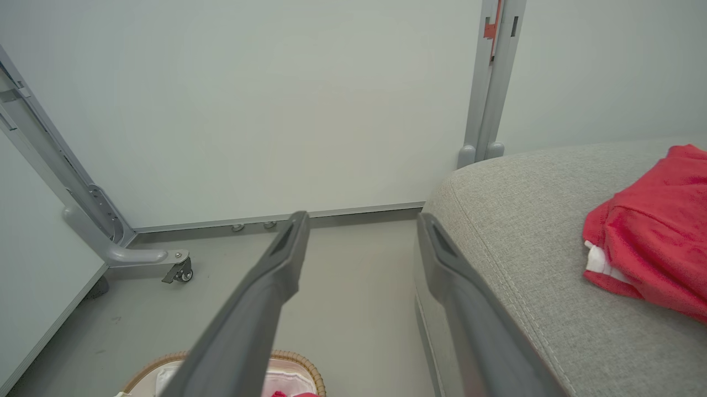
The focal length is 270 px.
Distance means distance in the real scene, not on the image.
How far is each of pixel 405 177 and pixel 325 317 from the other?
381 mm

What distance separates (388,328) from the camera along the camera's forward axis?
0.540 metres

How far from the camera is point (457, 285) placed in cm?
7.5

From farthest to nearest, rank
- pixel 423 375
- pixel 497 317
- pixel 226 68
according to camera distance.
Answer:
pixel 226 68
pixel 423 375
pixel 497 317

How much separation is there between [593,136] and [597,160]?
429mm

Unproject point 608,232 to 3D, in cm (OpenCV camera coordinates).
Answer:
(19.3, 2.6, 19.9)

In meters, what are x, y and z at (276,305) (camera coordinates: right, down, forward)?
(-0.022, 0.031, 0.079)

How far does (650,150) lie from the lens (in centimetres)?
32.9

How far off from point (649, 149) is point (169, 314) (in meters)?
0.921

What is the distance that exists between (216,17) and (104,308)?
0.729 m

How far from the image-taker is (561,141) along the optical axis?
0.643 m

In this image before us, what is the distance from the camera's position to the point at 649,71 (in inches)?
21.51

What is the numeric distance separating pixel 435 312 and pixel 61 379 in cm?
75.9

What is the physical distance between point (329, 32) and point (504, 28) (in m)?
0.334

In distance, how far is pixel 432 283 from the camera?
0.283 feet

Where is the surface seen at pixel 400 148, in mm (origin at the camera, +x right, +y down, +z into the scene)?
(111, -118, 644)

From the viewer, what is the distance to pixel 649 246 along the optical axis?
0.173 metres

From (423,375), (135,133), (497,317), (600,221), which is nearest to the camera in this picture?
(497,317)

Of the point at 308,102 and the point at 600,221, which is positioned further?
the point at 308,102

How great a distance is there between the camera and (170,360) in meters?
0.387

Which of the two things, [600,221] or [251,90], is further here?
[251,90]

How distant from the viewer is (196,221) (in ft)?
2.492
